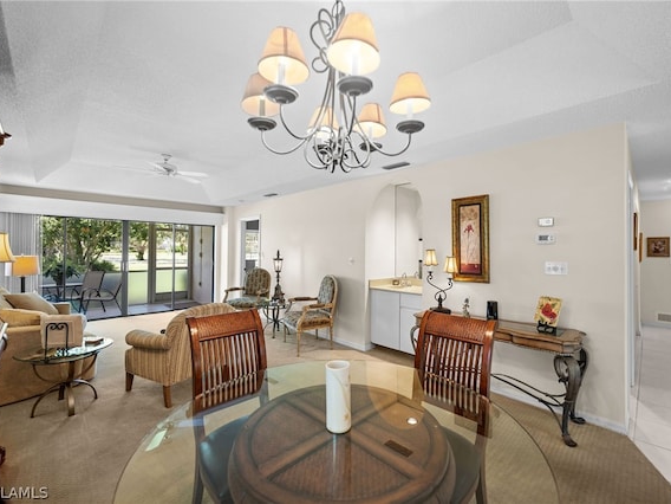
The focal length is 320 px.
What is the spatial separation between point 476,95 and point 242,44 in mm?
1781

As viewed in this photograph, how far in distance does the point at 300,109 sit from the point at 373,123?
1131mm

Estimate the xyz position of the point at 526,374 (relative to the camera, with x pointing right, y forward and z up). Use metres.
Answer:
(1.81, 3.03, -1.16)

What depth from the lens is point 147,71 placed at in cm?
235

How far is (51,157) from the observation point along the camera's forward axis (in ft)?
13.7

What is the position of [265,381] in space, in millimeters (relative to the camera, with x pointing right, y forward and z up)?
(-441, 2044, -814)

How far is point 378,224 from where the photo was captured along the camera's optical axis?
16.0 ft

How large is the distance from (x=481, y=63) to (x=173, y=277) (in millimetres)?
7494

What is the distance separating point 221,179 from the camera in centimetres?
573

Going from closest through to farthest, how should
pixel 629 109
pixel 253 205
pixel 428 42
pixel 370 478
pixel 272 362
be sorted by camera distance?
pixel 370 478 < pixel 428 42 < pixel 629 109 < pixel 272 362 < pixel 253 205

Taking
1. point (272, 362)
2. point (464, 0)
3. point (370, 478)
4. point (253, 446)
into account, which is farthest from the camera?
point (272, 362)

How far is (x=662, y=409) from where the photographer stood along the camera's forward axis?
2.81 metres

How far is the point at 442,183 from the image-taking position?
3.72m

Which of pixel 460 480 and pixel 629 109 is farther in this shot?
pixel 629 109

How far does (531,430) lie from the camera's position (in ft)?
8.33

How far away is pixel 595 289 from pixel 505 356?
102cm

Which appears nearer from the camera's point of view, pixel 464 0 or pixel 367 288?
pixel 464 0

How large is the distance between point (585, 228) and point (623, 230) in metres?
0.25

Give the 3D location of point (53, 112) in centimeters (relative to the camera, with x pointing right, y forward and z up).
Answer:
(-236, 277, 116)

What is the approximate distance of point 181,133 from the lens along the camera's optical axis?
11.5ft

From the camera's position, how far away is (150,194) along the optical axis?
6546mm

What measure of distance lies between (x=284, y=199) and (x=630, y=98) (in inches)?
196

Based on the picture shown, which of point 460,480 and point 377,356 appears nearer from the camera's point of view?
point 460,480
